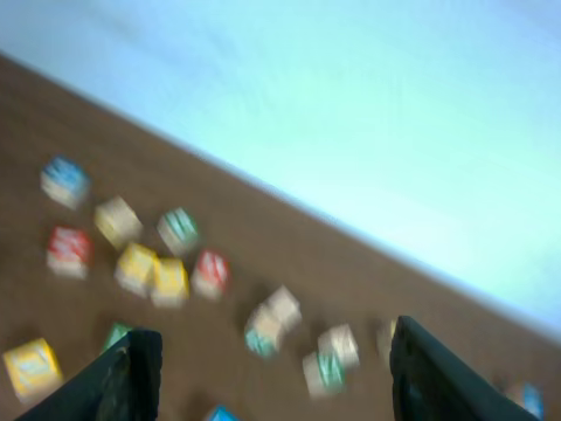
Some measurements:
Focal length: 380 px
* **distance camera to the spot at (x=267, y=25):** 424 mm
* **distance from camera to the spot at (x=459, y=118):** 459 mm
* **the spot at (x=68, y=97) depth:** 520 mm
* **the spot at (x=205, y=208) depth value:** 511 mm
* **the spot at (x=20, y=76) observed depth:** 504 mm
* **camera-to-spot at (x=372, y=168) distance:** 531 mm
